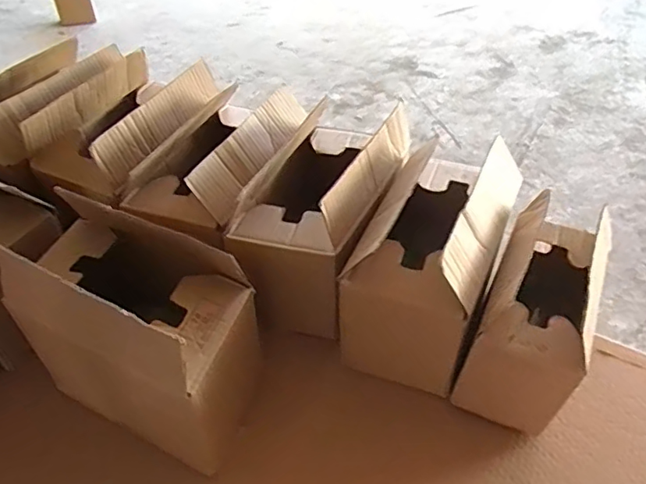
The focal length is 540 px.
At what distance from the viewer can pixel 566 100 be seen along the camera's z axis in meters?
2.483

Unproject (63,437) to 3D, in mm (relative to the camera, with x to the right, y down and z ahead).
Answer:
(-303, 228, 636)

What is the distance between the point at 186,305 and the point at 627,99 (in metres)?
2.623

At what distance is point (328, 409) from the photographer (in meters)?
0.623

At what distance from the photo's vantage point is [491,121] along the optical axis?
235.9cm

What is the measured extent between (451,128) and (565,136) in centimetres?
48.0

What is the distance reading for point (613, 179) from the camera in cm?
210.4

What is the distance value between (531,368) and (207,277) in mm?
323

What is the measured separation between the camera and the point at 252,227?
0.611 meters

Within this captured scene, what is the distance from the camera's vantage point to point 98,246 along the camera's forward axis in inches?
22.74

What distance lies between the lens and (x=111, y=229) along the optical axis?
57.9 centimetres

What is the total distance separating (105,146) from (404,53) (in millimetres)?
2388

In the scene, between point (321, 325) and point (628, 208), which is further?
point (628, 208)

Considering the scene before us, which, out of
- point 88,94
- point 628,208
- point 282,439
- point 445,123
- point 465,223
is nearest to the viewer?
point 465,223

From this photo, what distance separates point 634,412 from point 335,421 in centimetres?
33.3

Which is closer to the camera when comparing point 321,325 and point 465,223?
point 465,223

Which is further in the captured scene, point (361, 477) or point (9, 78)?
point (9, 78)

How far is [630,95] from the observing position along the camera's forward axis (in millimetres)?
2540

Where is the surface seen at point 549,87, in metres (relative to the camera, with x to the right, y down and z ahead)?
(1.062, -0.722, 2.549)

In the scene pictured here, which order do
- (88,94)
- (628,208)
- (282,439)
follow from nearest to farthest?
(282,439) → (88,94) → (628,208)

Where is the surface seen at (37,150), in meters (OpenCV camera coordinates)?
(-0.352, -0.113, 0.670)

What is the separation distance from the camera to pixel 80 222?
0.594 metres

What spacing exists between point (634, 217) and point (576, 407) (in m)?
1.604
